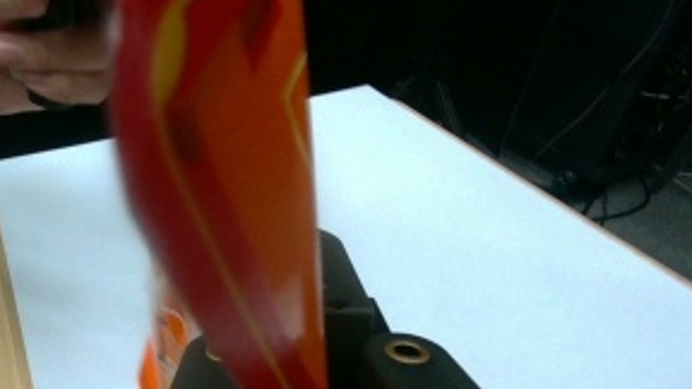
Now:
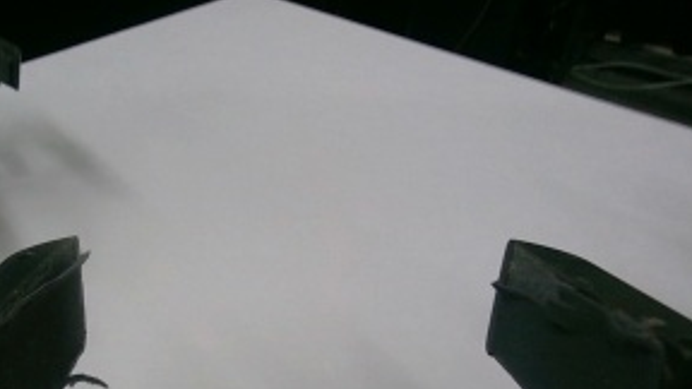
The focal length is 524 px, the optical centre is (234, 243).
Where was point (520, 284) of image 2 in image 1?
on the gripper
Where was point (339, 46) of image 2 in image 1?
[449, 174]
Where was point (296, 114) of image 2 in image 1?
[402, 246]
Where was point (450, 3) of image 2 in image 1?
[556, 94]
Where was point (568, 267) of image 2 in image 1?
on the gripper
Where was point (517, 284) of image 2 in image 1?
on the gripper
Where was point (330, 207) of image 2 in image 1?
hidden
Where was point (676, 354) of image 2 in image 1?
on the gripper
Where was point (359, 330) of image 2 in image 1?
out of view
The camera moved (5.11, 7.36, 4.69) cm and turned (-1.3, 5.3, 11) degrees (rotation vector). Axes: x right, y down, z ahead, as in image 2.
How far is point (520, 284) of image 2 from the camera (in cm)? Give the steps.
In image 1: it moves with the camera, so can't triangulate
Estimated depth ≈ 8.6 cm
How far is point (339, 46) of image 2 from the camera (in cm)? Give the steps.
In image 1: (449, 174)
Lens distortion: small
Corrected for the turn = (449, 174) rotated by (1.3, -5.3, -11) degrees = (378, 130)
Disparity in y = 130 - 46 = 84 px
Pixels from centre = 130 - 243 = -113 px
Depth = (focal length × move down - pixels from centre × move ahead) / disparity = (524 × 7.36 - (-113) × 4.69) / 84 = (3856.64 - (-529.97)) / 84 = 4386.61 / 84 = 52.2 cm
